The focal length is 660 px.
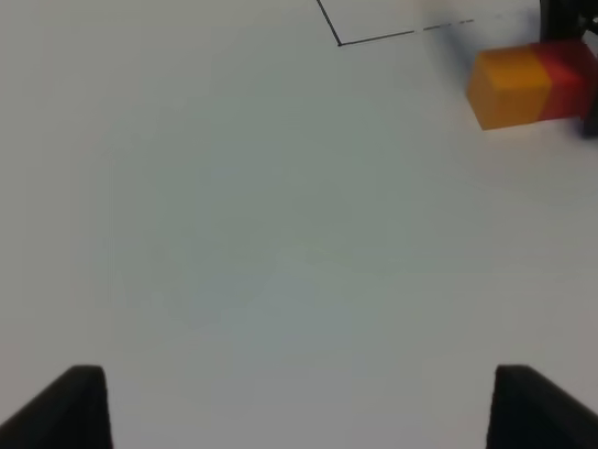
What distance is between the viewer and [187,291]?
374 millimetres

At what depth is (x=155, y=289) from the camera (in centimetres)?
37.5

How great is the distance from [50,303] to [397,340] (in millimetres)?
192

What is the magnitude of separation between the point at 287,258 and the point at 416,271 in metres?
0.074

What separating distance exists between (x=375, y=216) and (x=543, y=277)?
0.333 feet

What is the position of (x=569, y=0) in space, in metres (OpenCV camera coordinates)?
(0.169, -0.140, 0.424)

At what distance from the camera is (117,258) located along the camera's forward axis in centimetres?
38.9

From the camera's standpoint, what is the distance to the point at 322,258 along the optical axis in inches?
15.31

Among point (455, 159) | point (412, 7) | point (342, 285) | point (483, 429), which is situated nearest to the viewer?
point (483, 429)

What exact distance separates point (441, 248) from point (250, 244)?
0.113 m

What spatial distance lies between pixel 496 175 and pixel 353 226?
102 mm

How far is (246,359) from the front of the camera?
13.71 inches

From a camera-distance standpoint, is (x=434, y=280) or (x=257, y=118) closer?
(x=434, y=280)

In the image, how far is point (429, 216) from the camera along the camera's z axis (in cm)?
40.9

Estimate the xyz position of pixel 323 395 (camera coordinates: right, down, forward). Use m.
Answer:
(0.012, 0.086, 0.336)

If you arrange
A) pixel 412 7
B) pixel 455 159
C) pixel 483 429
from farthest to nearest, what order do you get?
1. pixel 412 7
2. pixel 455 159
3. pixel 483 429

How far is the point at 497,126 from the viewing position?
1.497 feet

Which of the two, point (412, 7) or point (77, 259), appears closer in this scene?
point (77, 259)

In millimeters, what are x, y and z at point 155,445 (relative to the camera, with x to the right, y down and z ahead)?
(-69, 105, 320)

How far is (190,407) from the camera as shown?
0.332m

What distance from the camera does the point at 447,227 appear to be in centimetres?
40.3

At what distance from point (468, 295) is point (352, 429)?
103 millimetres
